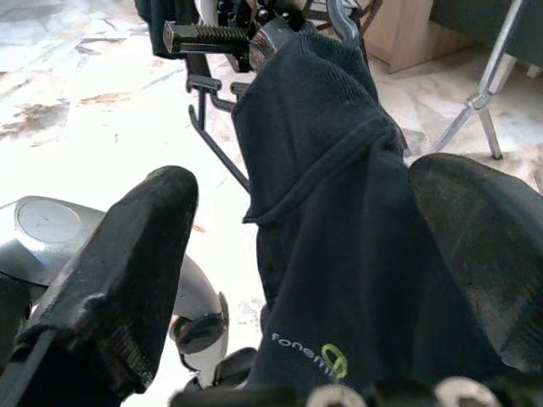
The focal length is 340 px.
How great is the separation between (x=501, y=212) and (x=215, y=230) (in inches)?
40.73

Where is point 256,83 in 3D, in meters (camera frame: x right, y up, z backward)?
(-0.009, 0.068, -0.201)

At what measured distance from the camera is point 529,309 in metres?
0.061

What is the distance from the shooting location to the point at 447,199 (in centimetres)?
8.5

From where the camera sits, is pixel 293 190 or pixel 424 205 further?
pixel 293 190

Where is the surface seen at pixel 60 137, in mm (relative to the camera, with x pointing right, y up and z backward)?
(-883, 250, -1400)

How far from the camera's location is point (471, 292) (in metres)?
0.075

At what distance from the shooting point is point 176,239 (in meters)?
0.080

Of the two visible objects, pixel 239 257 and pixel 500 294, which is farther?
pixel 239 257

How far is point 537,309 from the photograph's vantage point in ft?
0.204

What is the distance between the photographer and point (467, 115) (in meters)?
0.966

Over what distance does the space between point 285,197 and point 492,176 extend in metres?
0.116

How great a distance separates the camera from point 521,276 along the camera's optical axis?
62mm

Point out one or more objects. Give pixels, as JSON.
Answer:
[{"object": "black garment", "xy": [356, 255]}]

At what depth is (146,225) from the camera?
0.067m

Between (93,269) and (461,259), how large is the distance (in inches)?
3.08

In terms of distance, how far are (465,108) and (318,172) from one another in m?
0.989

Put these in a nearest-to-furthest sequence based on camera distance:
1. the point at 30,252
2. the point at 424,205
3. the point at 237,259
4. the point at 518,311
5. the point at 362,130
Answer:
the point at 518,311 < the point at 424,205 < the point at 362,130 < the point at 30,252 < the point at 237,259
